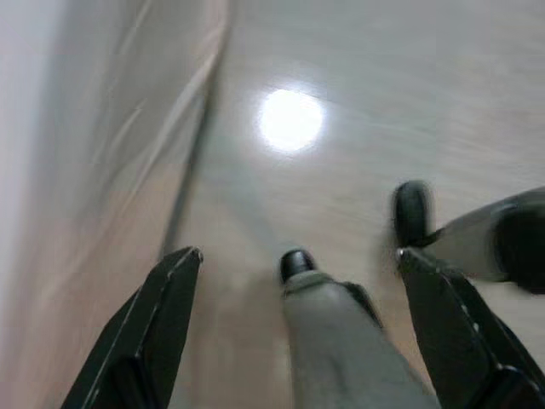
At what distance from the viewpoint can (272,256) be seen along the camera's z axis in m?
0.666

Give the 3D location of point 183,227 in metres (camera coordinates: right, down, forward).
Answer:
(-0.167, 0.045, 0.649)

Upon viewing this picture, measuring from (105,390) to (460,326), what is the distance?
0.245 ft

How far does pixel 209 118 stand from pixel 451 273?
0.616 meters

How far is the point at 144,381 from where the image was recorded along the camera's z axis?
2.77 inches

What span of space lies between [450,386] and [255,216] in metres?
0.587

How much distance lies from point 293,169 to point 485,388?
1.979 feet

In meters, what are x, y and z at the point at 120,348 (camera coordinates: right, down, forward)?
(-0.030, 0.029, 0.068)

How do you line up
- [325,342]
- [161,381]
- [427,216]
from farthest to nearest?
[427,216] → [325,342] → [161,381]

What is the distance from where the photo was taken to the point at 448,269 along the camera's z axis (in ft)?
0.295

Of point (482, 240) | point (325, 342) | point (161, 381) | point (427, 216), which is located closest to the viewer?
point (161, 381)

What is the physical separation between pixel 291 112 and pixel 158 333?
612mm

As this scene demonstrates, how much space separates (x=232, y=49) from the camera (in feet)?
2.152

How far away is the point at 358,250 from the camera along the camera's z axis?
671mm

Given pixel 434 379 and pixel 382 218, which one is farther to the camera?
pixel 382 218

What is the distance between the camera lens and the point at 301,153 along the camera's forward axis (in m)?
0.654

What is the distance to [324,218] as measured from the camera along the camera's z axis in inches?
26.24

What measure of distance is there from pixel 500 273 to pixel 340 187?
346 millimetres

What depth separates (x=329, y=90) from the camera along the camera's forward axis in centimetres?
67.0

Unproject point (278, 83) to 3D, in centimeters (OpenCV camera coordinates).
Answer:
(1.1, -22.7, 65.6)

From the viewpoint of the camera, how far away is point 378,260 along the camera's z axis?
673mm

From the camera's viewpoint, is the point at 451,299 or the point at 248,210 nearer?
the point at 451,299

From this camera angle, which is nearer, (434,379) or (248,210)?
(434,379)
